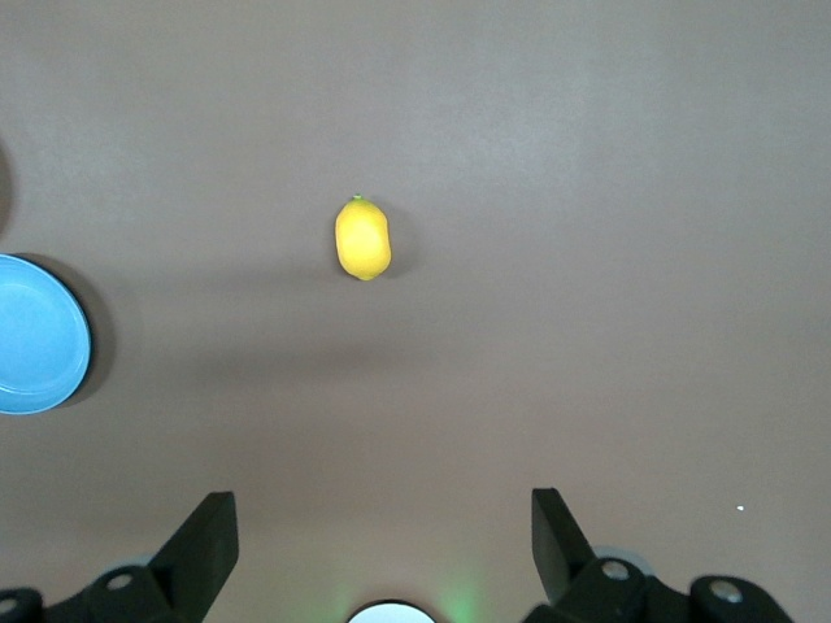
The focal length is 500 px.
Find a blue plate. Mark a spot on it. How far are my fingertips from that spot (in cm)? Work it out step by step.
Where the fingertips would meet: at (385, 496), depth ≈ 16.4 cm
Blue plate: at (44, 330), depth ≈ 60.2 cm
Forward = object depth - fingertip depth = 60.2 - 16.4 = 43.8 cm
Right of the fingertips ≈ -44.1 cm
Down from the fingertips ≈ -3.9 cm
Distance = √(forward² + right² + down²) = √(43.8² + (-44.1)² + (-3.9)²) = 62.3 cm
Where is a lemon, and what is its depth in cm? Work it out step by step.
Location: (361, 232)
Opposite edges: (357, 195), (367, 280)
Apparent size = √((367 - 357)² + (280 - 195)²) = 86 px
Real size ≈ 9.3 cm
Depth = focal length · real size / apparent size = 500 · 9.3 / 86 = 54.1 cm
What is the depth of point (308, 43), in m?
0.53
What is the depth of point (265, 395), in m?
0.63
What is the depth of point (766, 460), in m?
0.64
